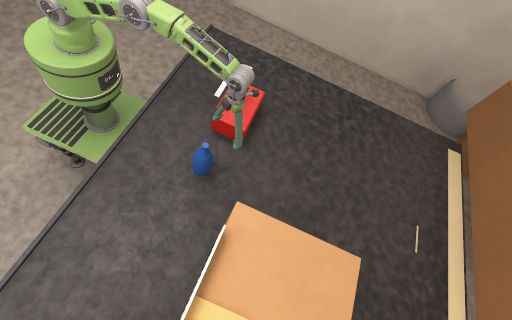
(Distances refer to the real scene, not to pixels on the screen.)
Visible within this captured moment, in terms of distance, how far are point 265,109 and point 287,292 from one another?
3.349ft

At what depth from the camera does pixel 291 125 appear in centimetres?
164.3

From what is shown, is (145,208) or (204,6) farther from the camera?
(204,6)

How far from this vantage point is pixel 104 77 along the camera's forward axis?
1297 mm

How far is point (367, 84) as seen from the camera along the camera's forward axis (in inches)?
130.15

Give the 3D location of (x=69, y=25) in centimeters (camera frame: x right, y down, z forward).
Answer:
(-73.3, -52.9, 111.3)

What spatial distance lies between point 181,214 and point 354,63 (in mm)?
3008

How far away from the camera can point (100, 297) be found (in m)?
1.046

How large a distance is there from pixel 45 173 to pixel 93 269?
131.6 centimetres

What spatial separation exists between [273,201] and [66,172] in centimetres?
160.1

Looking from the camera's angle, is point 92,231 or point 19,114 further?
point 19,114

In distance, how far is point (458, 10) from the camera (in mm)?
2640

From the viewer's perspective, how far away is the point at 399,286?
1.340 meters

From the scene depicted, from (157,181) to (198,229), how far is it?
11.53 inches

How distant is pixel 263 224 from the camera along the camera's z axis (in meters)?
1.041

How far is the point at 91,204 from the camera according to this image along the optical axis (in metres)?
1.188

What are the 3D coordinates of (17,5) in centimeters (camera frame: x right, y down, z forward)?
(-222.5, -144.1, 264.3)

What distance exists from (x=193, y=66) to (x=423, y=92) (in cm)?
297.1

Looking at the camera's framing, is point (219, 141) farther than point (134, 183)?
Yes

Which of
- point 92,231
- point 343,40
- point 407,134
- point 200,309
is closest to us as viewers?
point 200,309

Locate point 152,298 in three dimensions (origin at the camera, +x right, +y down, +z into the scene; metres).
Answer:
(-0.396, 0.529, 1.083)

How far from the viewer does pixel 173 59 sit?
2785 millimetres

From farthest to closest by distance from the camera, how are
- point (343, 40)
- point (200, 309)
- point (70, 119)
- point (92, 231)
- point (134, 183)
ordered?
point (343, 40)
point (70, 119)
point (134, 183)
point (92, 231)
point (200, 309)
